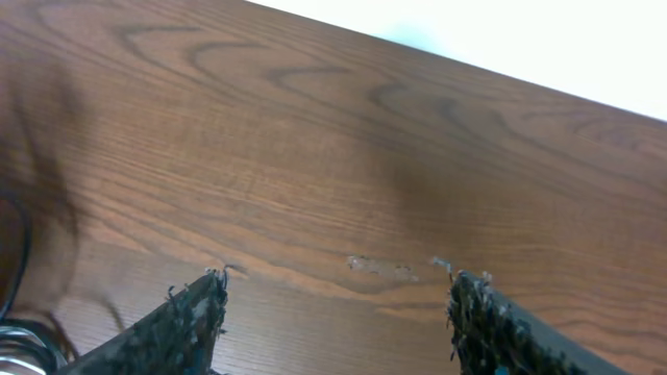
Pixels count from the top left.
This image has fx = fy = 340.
depth of point [79, 152]	37.7cm
depth of point [484, 101]	46.2cm
camera-nearest of point [244, 329] and point [273, 65]	point [244, 329]
point [515, 272]–point [484, 101] distance	22.8cm
point [374, 356] depth	35.2cm
depth to point [553, 65]	44.3cm
camera range to point [515, 272]	39.7cm
